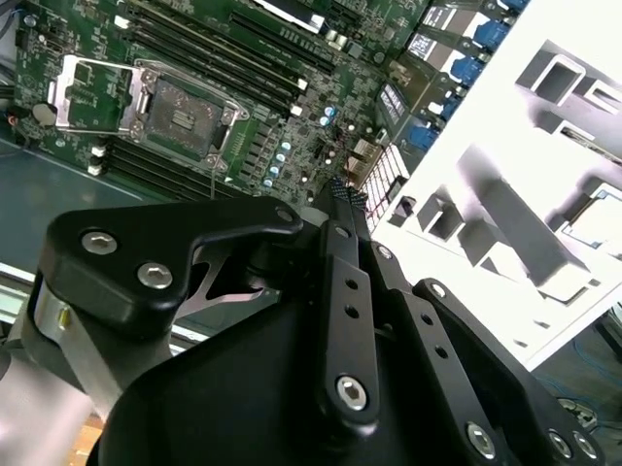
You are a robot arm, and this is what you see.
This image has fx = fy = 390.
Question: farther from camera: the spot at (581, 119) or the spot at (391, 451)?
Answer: the spot at (581, 119)

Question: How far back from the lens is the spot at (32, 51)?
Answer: approx. 31.8 cm

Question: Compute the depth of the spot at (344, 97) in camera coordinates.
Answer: approx. 32.9 cm

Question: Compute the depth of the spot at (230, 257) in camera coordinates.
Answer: approx. 10.4 cm

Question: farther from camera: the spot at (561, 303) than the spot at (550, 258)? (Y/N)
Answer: Y

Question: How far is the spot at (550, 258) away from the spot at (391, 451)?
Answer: approx. 26.4 cm

